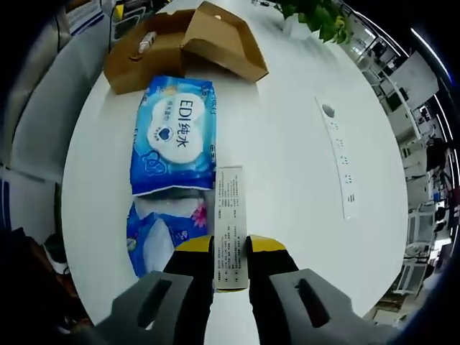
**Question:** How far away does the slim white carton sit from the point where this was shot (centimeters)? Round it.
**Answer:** 12

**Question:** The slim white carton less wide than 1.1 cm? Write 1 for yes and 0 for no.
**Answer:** 0

